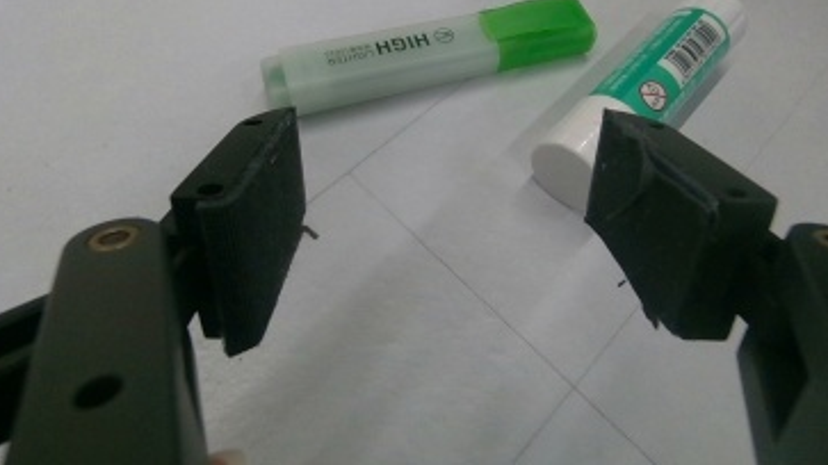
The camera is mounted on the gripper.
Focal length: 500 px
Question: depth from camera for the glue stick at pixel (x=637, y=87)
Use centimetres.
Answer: The camera is 15.0 cm from the glue stick at pixel (x=637, y=87).

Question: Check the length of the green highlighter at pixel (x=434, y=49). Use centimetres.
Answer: It comes to about 11.8 cm.

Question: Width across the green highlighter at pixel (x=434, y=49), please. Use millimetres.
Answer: Roughly 23 mm.

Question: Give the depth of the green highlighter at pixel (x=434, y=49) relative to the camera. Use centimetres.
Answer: Maybe 17.2 cm.

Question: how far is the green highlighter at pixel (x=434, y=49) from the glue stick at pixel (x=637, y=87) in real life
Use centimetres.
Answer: Roughly 6.7 cm.

